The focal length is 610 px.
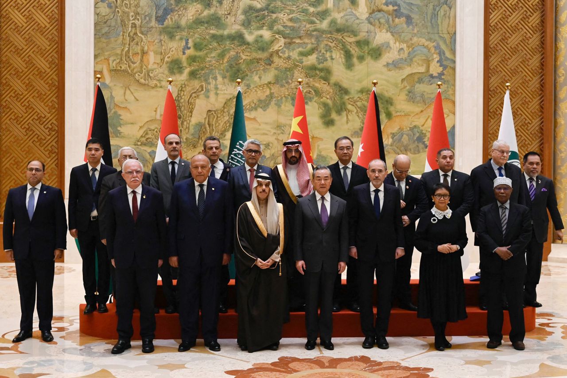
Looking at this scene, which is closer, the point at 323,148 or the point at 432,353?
the point at 432,353

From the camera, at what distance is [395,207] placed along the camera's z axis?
5441mm

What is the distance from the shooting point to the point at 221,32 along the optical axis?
10.5 meters

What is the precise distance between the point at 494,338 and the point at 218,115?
645 centimetres

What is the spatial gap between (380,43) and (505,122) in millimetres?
3466

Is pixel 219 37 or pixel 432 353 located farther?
pixel 219 37

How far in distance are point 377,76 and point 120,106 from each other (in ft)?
14.5

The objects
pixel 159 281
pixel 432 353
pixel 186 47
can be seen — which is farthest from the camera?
pixel 186 47

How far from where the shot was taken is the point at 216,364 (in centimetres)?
489

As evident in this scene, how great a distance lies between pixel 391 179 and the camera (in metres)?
5.95

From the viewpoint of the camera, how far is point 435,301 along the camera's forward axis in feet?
17.5

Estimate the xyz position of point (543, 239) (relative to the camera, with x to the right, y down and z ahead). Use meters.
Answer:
(2.93, 0.57, 6.93)

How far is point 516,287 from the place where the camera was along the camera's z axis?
5340 millimetres

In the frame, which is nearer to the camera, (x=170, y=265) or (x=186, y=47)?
(x=170, y=265)

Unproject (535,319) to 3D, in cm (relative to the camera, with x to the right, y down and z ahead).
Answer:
(254, 131, 619)

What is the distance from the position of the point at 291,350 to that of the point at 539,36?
7846mm

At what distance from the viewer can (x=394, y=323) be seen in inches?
229

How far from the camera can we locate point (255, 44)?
10555 millimetres

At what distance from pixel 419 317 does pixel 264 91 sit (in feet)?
19.9

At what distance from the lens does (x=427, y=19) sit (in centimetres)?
1062

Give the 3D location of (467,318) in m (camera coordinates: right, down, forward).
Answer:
(1.75, 1.23, 5.85)

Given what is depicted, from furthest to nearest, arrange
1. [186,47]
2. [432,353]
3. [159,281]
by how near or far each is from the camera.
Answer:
1. [186,47]
2. [159,281]
3. [432,353]

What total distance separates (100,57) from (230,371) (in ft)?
23.6
